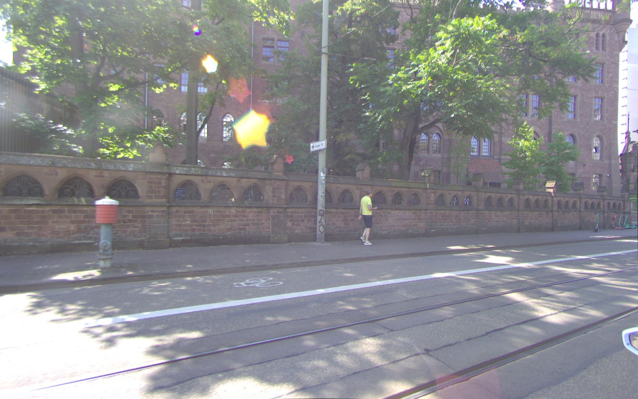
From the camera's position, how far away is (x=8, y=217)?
23.9ft

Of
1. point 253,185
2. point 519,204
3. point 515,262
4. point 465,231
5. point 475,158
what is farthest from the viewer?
point 475,158

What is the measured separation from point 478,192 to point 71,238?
1579cm

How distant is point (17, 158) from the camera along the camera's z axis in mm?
7304

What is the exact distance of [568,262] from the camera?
8.43 meters

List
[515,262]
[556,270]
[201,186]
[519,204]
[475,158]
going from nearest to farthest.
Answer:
1. [556,270]
2. [515,262]
3. [201,186]
4. [519,204]
5. [475,158]

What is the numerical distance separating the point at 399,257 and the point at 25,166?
30.5 ft

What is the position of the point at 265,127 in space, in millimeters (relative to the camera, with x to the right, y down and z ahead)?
(-2218, -2822, 12963)

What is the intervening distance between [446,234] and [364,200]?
4.95 m

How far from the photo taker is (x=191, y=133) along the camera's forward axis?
16055 mm

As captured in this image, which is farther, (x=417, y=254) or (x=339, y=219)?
(x=339, y=219)

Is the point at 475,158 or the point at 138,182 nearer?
the point at 138,182

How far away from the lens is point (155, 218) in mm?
8692

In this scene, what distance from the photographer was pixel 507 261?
847 cm

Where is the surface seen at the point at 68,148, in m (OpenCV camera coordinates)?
(-7.45, -1.53, 9.66)

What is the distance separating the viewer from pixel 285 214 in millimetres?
10724

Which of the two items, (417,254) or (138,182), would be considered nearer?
(138,182)

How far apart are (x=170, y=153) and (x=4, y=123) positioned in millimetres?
19024

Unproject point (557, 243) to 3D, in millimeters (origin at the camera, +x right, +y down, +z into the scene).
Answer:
(9505, 1598, 13154)

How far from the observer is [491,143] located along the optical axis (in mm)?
32489

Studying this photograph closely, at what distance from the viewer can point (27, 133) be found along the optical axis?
31.5 feet

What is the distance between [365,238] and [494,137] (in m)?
27.3

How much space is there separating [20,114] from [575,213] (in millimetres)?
27637
